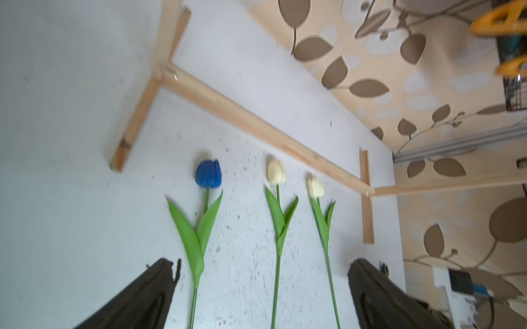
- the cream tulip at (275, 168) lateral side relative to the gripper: right
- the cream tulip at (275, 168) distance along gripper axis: 0.243 m
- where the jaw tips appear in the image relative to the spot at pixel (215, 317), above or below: above
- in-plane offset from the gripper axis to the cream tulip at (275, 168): right by 0.023 m, down by 0.075 m
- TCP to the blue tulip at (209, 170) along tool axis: 0.172 m
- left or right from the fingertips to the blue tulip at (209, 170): left
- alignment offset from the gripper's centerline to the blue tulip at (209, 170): left by 0.078 m, down by 0.041 m
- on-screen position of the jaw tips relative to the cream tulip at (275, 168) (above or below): below
